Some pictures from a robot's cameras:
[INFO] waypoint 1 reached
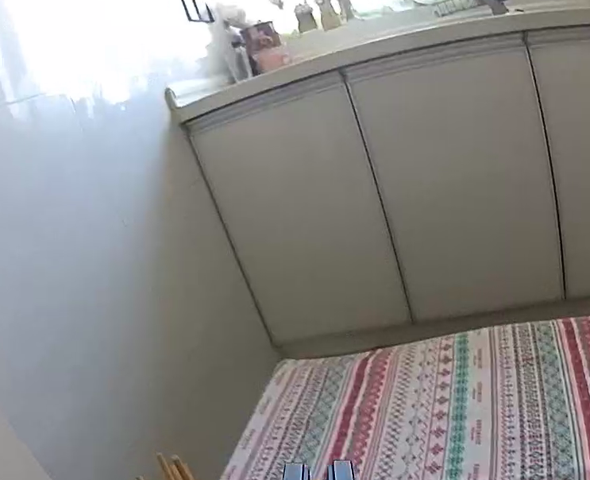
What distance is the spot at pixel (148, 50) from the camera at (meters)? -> 1.086 m
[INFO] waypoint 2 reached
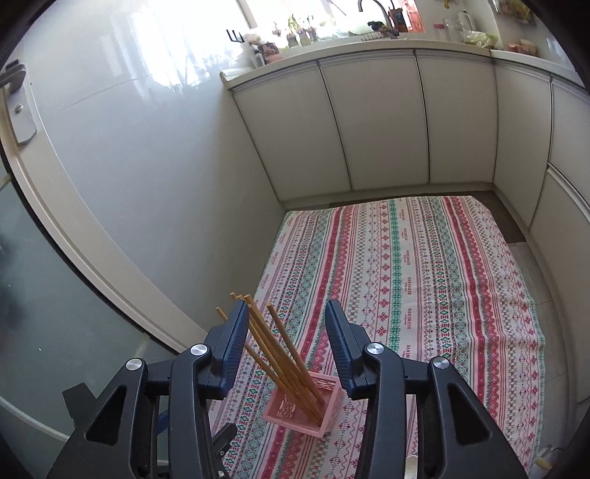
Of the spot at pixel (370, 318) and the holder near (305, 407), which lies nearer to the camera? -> the holder near (305, 407)
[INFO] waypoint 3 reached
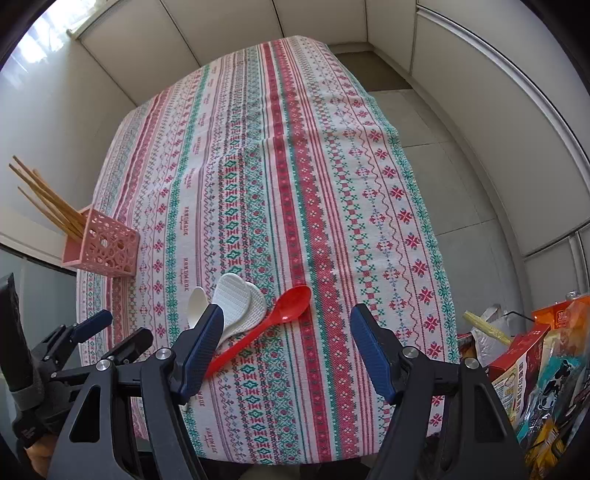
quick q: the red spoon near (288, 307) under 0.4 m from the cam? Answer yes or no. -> yes
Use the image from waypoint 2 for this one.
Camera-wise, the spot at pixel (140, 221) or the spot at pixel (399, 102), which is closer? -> the spot at pixel (140, 221)
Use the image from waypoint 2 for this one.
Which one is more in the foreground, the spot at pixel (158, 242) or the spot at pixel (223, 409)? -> the spot at pixel (223, 409)
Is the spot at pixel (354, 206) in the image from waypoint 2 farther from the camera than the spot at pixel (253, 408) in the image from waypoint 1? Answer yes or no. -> no
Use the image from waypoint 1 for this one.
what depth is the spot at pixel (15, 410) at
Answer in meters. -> 0.556 m
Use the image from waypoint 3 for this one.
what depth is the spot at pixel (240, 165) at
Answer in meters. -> 0.282 m
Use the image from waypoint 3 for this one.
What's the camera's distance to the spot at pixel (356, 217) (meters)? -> 0.232 m
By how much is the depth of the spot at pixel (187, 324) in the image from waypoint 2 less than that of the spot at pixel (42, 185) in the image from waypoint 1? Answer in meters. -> 0.287 m
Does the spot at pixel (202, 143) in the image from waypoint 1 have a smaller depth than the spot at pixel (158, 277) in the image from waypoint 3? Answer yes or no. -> no
